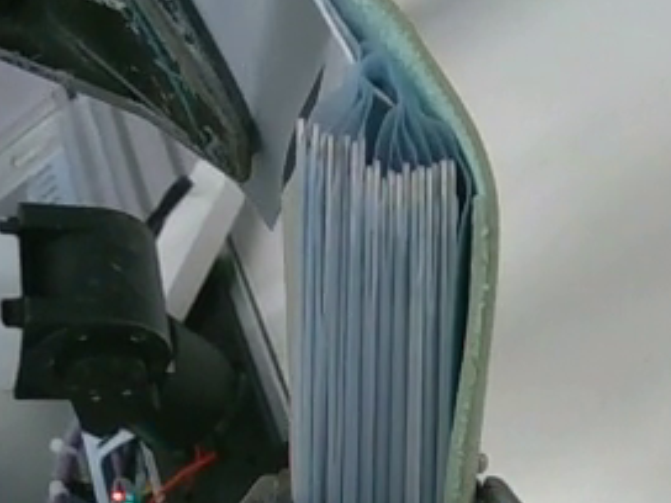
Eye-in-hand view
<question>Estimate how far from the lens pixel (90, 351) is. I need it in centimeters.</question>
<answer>46 centimeters</answer>
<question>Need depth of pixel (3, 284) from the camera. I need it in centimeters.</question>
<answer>46 centimeters</answer>
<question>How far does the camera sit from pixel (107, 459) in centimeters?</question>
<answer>59 centimeters</answer>
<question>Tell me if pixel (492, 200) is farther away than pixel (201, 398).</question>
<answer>no</answer>
